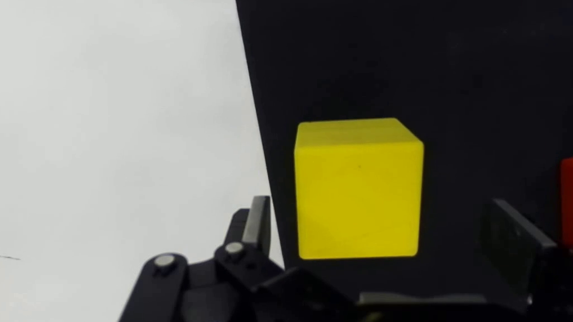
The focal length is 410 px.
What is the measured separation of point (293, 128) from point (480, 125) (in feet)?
0.313

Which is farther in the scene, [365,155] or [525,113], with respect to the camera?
[525,113]

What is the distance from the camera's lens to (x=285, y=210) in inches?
8.86

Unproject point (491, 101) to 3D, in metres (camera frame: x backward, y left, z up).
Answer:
(-0.200, -0.102, 0.030)

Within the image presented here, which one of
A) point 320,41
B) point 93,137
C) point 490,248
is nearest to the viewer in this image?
point 490,248

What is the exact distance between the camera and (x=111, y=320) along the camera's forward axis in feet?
0.839

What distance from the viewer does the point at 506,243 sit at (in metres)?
0.139

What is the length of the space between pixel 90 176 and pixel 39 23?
8.0 cm

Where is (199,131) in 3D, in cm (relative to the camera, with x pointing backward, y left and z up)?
(-21.7, 4.5, 1.6)

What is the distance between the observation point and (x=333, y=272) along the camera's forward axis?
0.768ft

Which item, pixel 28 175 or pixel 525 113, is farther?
pixel 28 175

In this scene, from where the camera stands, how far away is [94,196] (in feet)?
0.759

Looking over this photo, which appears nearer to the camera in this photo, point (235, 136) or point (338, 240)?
point (338, 240)

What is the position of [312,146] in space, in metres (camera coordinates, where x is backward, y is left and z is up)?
(-0.165, -0.011, 0.006)

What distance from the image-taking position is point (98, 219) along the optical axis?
9.27 inches

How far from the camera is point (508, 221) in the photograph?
0.452ft

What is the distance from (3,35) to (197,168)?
0.114 metres

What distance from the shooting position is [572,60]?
19.2 cm

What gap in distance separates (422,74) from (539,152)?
0.075 meters

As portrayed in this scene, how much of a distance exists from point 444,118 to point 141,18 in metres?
0.157

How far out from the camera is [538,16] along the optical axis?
0.615 feet

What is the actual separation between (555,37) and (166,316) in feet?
0.675

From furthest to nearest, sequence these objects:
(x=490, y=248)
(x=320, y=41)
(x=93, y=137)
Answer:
(x=93, y=137), (x=320, y=41), (x=490, y=248)
